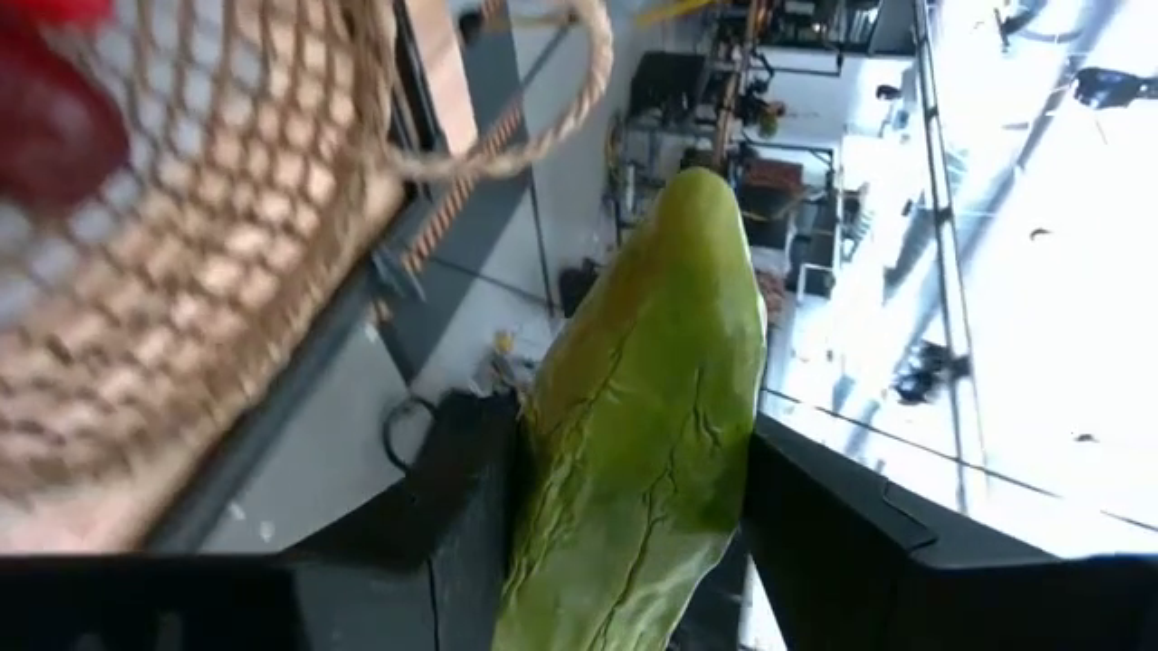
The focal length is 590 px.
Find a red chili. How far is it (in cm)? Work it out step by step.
Pixel: (62, 123)
Edges: (65, 60), (65, 210)
Span in pixels = 210 - 60 = 150 px
Physical span ≈ 6.9 cm
Distance = focal length · physical span / span in pixels = 590 · 6.9 / 150 = 27.1 cm
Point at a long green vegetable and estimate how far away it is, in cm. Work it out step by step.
Pixel: (641, 405)
Edges: (529, 399), (749, 433)
Span in pixels = √((749 - 529)² + (433 - 399)²) = 223 px
Physical span ≈ 3.6 cm
Distance = focal length · physical span / span in pixels = 590 · 3.6 / 223 = 9.5 cm
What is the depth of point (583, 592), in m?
0.09
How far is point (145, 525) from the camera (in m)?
0.43
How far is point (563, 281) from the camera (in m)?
4.14
